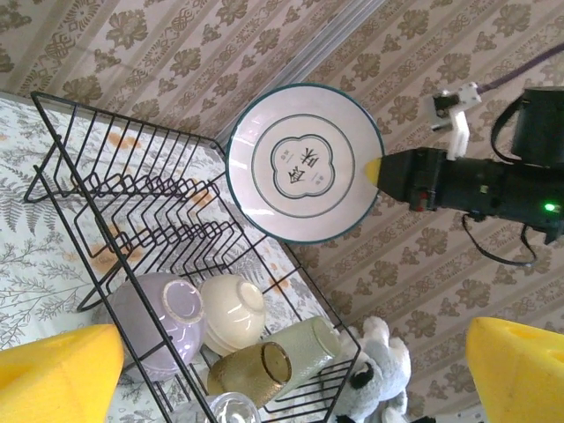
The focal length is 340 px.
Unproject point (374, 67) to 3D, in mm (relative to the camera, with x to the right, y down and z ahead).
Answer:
(214, -347, 819)

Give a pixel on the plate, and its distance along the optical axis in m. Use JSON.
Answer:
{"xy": [306, 162], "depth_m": 0.446}

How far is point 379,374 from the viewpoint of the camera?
1.906 ft

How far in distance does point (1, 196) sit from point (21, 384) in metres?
0.41

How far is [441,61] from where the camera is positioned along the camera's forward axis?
76.3cm

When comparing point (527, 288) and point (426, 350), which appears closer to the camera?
point (527, 288)

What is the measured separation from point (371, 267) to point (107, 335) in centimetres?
79.3

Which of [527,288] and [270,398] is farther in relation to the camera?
[527,288]

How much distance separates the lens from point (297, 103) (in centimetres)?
42.5

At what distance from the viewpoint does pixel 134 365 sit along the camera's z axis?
32.7 centimetres

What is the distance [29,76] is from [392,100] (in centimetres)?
70.3

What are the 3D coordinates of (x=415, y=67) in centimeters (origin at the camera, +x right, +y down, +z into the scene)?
(30.0, -33.3, 78.4)

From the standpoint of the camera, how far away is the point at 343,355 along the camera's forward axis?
1.782ft

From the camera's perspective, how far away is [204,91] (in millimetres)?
769

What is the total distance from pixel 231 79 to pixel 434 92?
46.2 centimetres

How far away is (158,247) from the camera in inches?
20.39

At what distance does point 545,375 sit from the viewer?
0.07 meters

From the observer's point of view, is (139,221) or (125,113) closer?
(139,221)
